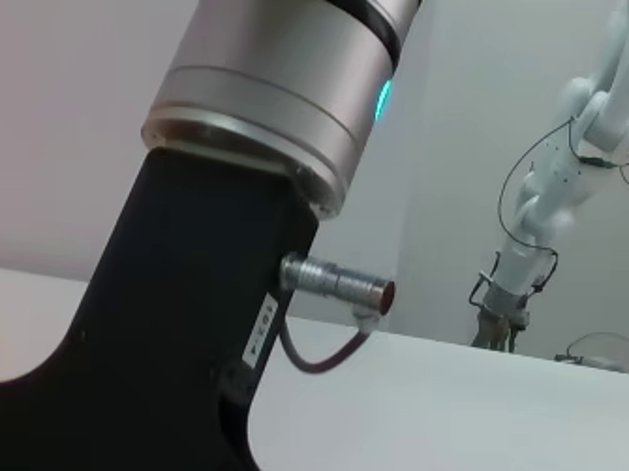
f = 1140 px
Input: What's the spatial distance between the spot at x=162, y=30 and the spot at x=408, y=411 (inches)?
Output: 12.9
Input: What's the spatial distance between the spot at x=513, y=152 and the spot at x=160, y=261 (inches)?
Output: 97.8
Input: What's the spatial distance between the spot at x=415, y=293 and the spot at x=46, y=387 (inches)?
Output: 100.8
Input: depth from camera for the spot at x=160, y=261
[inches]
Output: 11.8
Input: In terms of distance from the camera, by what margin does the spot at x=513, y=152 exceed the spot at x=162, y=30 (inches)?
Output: 76.1
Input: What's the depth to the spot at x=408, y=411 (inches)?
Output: 24.5
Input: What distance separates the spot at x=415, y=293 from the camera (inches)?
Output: 111.2
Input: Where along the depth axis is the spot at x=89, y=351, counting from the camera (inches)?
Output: 11.4
